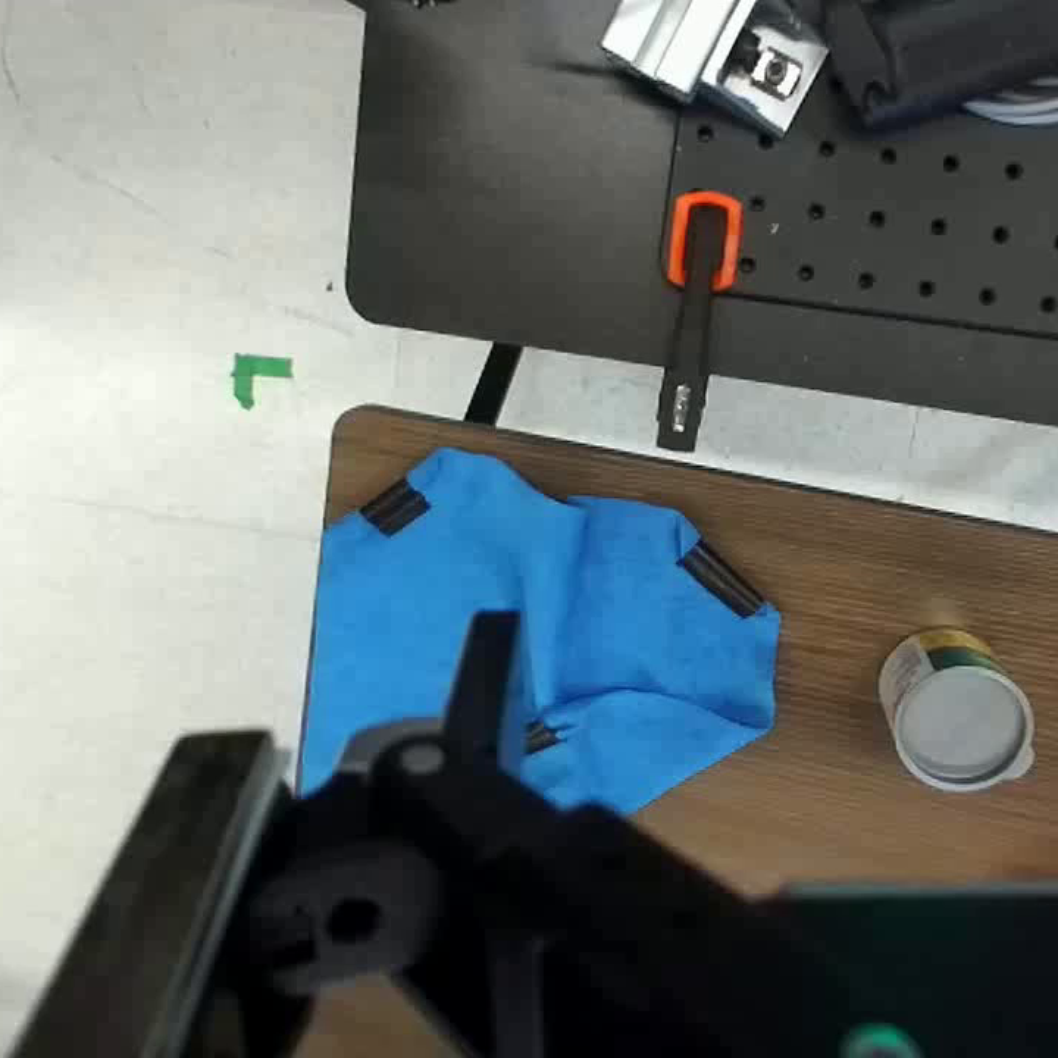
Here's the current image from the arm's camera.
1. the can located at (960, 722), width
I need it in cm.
Looks like 6.3 centimetres.
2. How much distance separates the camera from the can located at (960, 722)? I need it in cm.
It's 50.1 centimetres away.
